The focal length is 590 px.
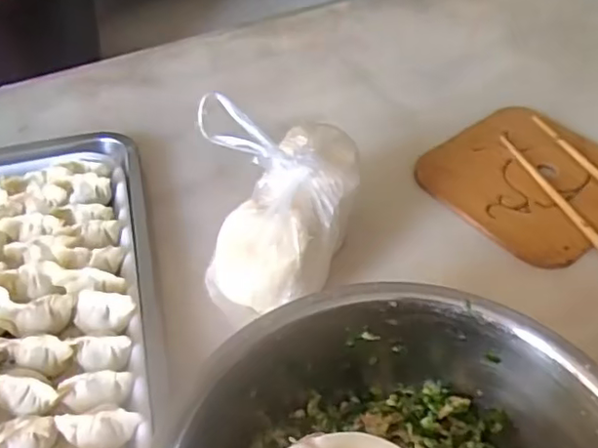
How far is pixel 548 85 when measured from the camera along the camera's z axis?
24.84 inches

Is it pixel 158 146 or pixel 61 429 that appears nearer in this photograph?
pixel 61 429

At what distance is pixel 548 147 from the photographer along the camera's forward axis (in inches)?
21.43

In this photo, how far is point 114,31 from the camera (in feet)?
4.44

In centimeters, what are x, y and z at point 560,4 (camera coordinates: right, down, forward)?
(32.6, -27.3, 74.6)

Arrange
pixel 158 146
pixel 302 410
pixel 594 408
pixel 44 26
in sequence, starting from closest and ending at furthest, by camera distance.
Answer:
1. pixel 594 408
2. pixel 302 410
3. pixel 158 146
4. pixel 44 26

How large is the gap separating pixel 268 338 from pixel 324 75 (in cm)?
39.9

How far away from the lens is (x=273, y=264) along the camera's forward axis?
0.37 meters

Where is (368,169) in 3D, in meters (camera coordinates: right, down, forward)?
(0.062, -0.049, 0.528)

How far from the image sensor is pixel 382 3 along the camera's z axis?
0.77m

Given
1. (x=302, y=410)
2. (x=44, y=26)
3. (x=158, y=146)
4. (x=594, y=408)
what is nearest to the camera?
(x=594, y=408)

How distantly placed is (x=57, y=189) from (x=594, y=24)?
2.073 ft

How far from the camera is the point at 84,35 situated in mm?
1189

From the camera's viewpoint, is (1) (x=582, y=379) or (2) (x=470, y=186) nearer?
(1) (x=582, y=379)

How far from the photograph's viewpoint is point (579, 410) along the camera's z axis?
0.28 metres

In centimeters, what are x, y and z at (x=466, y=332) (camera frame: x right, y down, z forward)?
(9.1, 5.9, 31.8)

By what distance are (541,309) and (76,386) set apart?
0.33 m

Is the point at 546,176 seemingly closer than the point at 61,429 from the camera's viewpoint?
No

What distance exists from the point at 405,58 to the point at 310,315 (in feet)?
1.43

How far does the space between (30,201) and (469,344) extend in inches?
14.08

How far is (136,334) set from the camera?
404mm

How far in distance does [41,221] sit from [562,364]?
37.8cm

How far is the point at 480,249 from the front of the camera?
46.9 cm
